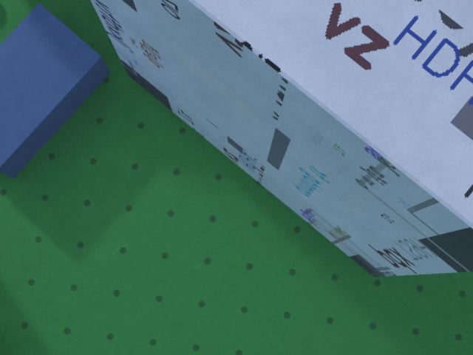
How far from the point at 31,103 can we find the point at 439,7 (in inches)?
9.34

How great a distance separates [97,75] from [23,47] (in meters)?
0.04

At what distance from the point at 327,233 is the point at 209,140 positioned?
0.255 ft

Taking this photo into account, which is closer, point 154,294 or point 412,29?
point 412,29

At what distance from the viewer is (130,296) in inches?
15.85

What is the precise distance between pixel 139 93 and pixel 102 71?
0.02 m

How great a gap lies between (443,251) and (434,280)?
16.9cm

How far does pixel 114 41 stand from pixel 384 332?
197mm

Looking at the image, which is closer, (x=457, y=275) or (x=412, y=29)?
(x=412, y=29)

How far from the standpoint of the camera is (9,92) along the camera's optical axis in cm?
38.6

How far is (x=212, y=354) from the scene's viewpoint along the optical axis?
0.40 meters

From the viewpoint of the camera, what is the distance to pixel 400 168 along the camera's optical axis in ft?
0.65

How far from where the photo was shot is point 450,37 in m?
0.20

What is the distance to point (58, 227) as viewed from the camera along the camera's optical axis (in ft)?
1.34

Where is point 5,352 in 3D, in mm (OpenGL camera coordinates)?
(-117, -88, -399)

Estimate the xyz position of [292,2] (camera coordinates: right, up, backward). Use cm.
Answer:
(1.4, 4.5, -20.4)

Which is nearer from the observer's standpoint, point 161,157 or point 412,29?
point 412,29

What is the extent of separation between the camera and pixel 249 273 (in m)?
0.40

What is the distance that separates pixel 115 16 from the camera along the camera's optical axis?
29.8 centimetres

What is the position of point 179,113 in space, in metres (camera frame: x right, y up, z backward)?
(-0.029, 0.032, -0.400)

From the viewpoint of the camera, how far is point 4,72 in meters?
0.39
